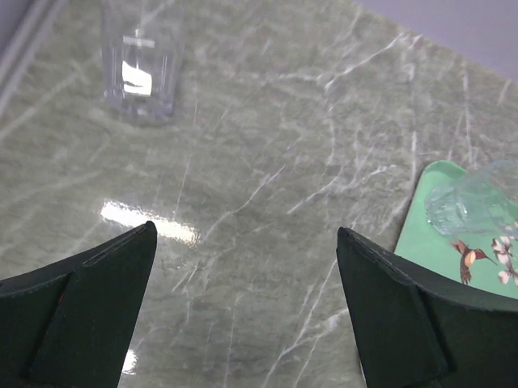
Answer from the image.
The picture puts the mint-green blossom-printed tray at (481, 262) at a depth of 16 in.
For the fingers to line up with the mint-green blossom-printed tray, the hand should shift 12 in right.
